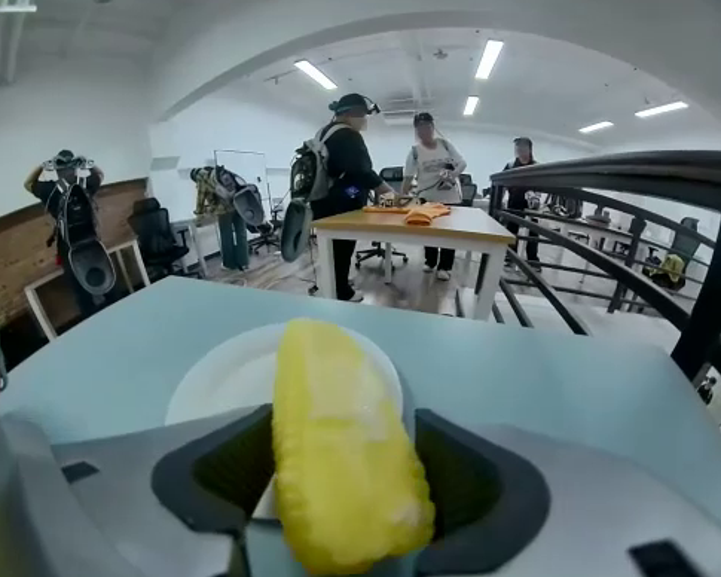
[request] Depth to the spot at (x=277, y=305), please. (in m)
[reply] I'd estimate 0.277 metres.
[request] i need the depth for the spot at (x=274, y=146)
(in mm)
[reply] About 3793 millimetres.
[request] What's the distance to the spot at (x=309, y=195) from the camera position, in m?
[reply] Somewhere near 1.386 metres.
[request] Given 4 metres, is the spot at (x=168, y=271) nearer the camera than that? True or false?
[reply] true
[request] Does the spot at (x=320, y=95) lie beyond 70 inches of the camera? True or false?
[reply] true
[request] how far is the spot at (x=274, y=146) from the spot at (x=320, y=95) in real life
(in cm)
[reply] I'd say 190.8 centimetres.
